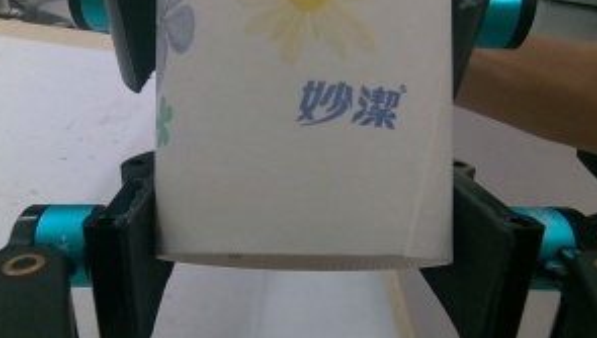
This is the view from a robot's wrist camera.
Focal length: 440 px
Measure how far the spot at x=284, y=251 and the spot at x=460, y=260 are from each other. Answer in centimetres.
3.9

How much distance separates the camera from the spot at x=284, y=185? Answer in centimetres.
6.9

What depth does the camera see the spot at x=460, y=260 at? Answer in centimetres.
8.8

